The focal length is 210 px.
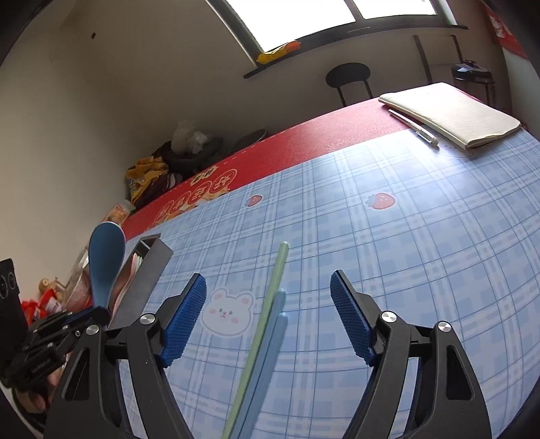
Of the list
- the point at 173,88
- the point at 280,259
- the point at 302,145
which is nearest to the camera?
the point at 280,259

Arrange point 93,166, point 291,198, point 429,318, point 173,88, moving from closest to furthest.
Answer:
point 429,318 < point 291,198 < point 93,166 < point 173,88

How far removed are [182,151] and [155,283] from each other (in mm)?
975

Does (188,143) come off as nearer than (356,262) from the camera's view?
No

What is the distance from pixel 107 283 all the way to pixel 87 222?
36.77 inches

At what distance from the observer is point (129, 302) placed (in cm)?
24.2

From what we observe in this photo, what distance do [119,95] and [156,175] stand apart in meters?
0.811

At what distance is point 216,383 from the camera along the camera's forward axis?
0.442 feet

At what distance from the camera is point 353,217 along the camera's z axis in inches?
7.44

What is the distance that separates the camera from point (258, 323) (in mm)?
163

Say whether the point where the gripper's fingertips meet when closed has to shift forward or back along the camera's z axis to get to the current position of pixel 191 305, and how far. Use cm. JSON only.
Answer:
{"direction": "back", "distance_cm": 3.6}

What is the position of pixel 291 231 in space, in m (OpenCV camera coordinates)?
(0.026, 0.007, 0.221)

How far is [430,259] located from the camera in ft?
0.391

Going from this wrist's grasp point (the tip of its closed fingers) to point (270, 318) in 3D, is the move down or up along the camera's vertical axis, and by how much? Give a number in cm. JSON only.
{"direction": "down", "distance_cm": 3.8}

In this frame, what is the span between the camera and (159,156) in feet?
3.373

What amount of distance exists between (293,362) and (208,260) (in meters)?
0.174

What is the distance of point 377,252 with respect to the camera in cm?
15.1

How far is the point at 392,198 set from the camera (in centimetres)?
17.7

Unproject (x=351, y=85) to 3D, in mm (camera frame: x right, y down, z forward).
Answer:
(451, -732, 856)

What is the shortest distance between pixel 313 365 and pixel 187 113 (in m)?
1.380

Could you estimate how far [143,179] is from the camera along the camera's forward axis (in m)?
0.904

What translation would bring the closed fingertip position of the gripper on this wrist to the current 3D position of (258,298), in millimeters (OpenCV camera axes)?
(-9, 31, 53)

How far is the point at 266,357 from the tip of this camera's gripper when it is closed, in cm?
6.3

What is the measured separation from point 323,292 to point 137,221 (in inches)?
27.47

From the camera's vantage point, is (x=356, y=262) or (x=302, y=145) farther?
(x=302, y=145)

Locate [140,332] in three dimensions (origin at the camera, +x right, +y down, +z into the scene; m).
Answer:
(-0.049, 0.042, 0.062)

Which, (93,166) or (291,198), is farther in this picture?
(93,166)
